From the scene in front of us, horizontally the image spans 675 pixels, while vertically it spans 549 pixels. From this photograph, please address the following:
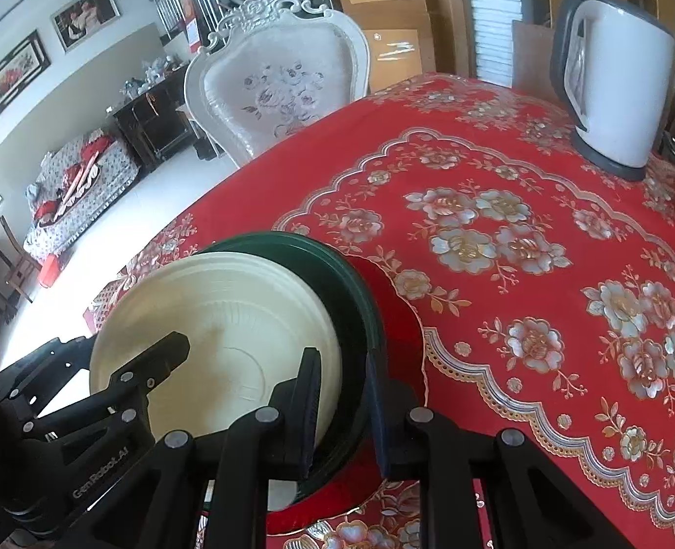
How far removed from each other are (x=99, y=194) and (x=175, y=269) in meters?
3.131

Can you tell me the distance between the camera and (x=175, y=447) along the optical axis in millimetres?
59

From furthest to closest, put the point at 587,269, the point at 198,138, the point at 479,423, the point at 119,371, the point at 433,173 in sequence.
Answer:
the point at 198,138, the point at 433,173, the point at 587,269, the point at 479,423, the point at 119,371

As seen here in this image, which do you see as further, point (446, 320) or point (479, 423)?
point (446, 320)

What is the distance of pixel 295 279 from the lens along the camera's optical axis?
0.523ft

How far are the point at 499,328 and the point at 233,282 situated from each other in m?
0.185

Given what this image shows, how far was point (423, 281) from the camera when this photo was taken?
23.9 centimetres

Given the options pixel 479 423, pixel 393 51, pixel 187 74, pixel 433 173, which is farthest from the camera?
pixel 393 51

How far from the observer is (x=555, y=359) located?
17.1 cm

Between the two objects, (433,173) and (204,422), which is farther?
(433,173)

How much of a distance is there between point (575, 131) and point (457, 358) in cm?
39.9

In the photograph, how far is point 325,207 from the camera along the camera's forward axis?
1.056 ft

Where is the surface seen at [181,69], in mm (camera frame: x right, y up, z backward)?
(-1543, 2020, -2190)

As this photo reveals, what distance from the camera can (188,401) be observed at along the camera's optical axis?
0.478 ft

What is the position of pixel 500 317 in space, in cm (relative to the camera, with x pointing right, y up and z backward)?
(12.2, -3.2, -20.3)

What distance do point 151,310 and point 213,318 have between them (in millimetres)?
39

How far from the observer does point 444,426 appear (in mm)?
69

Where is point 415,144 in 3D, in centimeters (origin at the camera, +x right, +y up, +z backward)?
(10.2, 17.2, -36.6)

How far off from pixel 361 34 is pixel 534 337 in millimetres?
758

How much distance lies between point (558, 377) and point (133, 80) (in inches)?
152.73

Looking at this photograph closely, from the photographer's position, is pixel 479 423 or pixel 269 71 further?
pixel 269 71

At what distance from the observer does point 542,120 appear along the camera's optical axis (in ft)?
1.187

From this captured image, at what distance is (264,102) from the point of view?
667 millimetres
